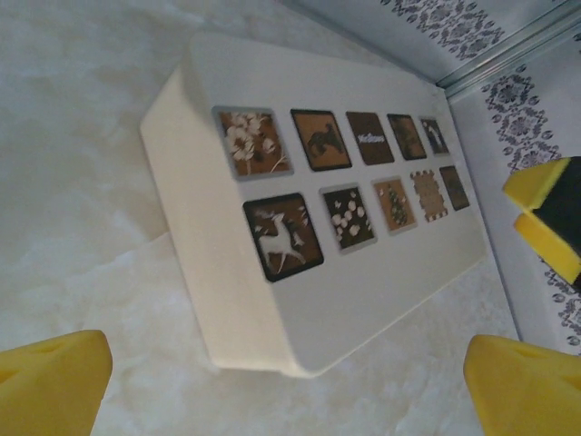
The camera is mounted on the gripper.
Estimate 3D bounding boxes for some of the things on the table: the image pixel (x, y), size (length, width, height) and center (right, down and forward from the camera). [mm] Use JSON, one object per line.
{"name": "white box", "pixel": [301, 324], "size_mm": [516, 185, 86], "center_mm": [123, -56, 363]}

